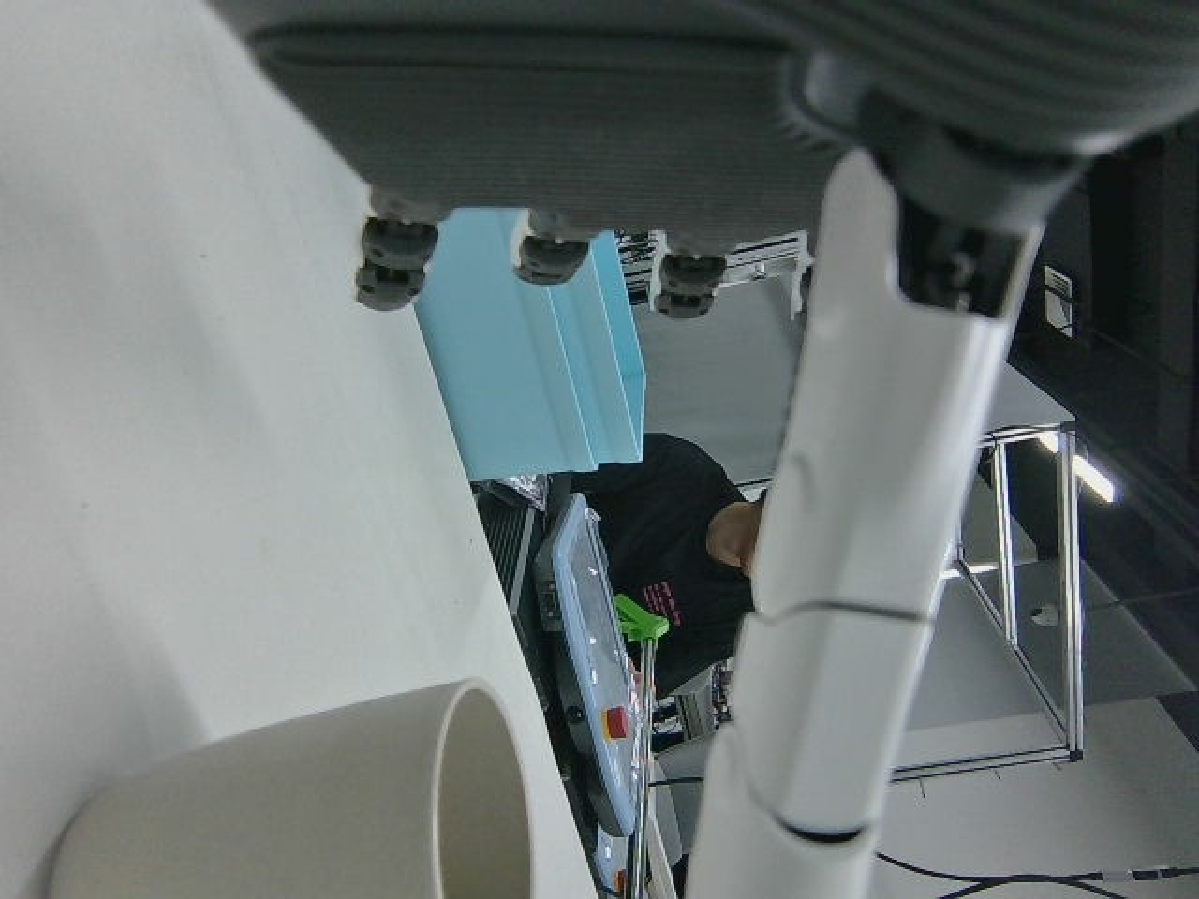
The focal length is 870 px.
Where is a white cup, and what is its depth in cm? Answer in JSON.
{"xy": [388, 796], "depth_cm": 19.2}
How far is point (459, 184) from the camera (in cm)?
8.9
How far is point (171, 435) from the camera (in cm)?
29.3
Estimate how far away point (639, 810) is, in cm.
88.3
